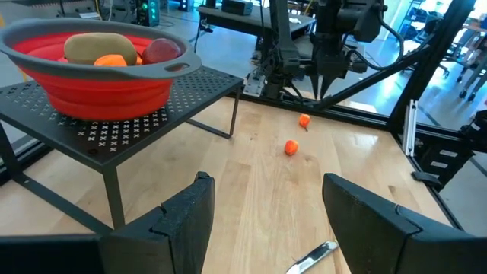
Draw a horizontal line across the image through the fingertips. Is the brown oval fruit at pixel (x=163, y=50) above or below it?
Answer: The brown oval fruit at pixel (x=163, y=50) appears above the fingertips in the image.
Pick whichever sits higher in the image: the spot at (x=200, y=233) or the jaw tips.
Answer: The jaw tips are higher in the image.
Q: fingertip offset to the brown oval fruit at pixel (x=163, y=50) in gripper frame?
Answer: Should be 105 millimetres to the left, 56 millimetres up and 201 millimetres forward.
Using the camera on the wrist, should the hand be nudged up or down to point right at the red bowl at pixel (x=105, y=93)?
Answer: That's a move up.
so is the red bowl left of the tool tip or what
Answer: Yes
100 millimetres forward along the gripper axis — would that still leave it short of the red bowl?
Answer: Yes
